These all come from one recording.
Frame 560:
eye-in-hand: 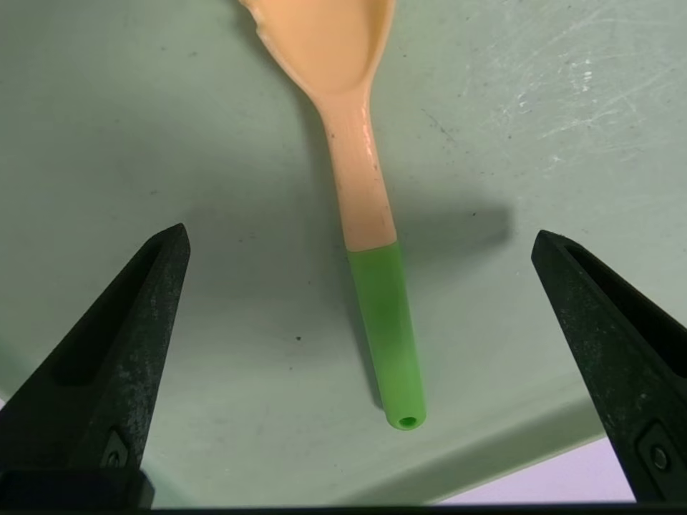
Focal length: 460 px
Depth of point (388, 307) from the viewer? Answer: 13.4 cm
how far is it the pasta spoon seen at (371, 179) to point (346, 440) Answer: 10.8 cm
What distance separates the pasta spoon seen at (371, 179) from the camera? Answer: 11.7 cm
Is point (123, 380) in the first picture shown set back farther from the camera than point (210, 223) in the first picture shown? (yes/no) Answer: No
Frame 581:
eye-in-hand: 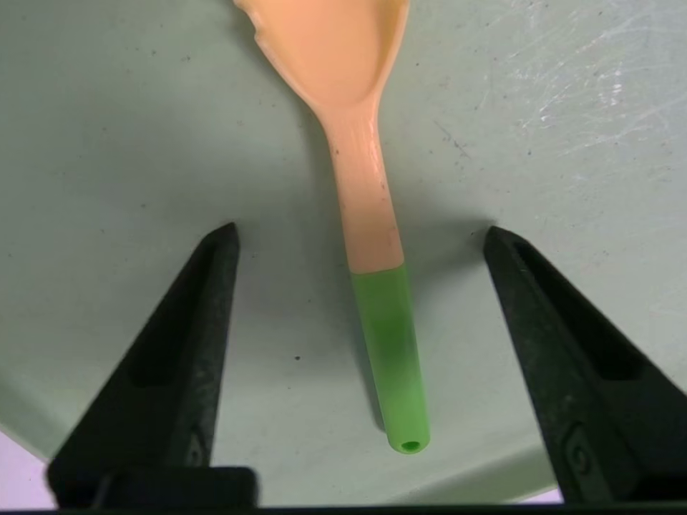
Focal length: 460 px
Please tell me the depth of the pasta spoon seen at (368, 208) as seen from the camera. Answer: 10.8 cm
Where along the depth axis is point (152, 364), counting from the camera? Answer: 8.0 cm
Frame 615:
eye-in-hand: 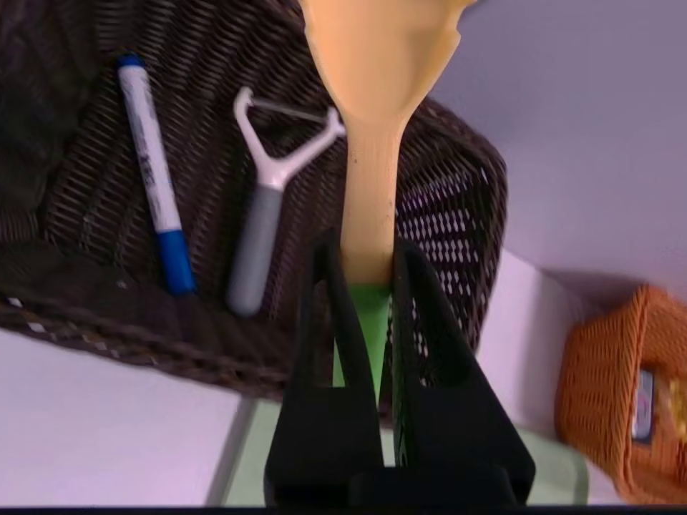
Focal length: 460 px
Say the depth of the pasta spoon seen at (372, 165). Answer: 11.6 cm
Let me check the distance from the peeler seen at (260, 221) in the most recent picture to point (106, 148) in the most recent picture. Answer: 10.4 cm
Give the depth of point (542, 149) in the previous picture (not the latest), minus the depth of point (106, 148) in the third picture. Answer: -16.4 cm
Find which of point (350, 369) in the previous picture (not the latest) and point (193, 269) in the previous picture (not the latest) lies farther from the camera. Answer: Point (350, 369) in the previous picture (not the latest)
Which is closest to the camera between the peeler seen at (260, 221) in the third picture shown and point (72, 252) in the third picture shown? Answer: Point (72, 252) in the third picture shown
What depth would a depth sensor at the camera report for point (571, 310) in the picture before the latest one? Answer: 9.4 cm
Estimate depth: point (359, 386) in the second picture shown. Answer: 15.2 cm
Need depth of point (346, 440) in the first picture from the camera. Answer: 17.7 cm
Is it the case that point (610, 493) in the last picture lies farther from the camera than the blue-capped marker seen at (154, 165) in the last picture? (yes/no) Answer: Yes
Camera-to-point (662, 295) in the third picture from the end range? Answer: 15.2 cm
